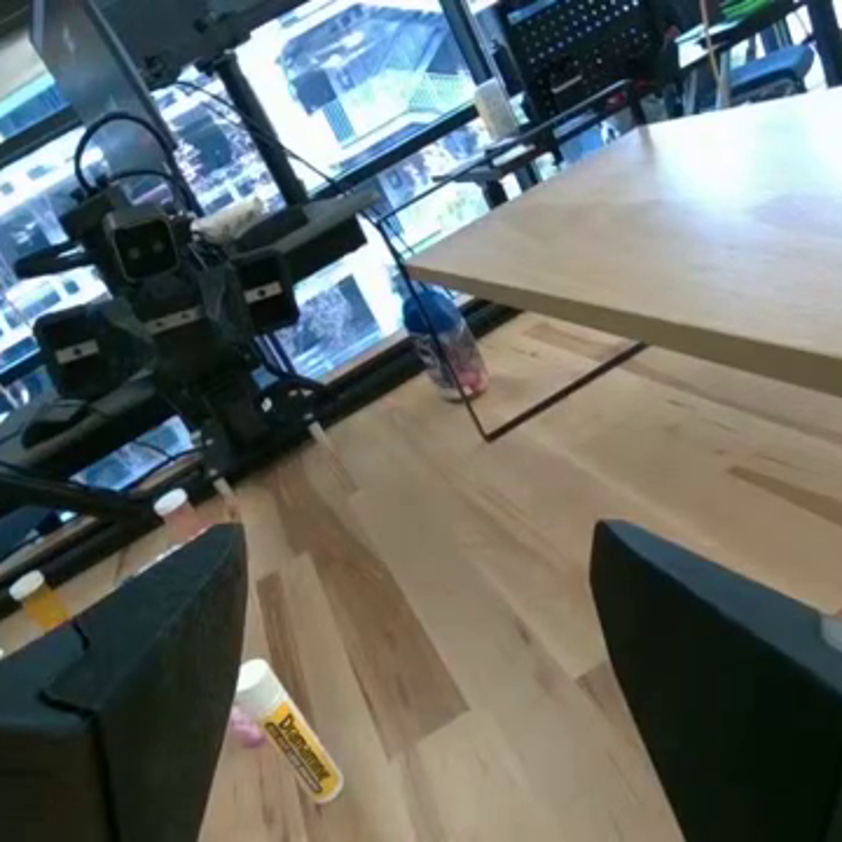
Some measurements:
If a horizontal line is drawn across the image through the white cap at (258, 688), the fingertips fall above it.
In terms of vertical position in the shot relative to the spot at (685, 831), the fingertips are further up.
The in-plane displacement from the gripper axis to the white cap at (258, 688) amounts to 0.052m left and 0.156m down.
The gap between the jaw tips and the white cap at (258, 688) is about 0.226m.
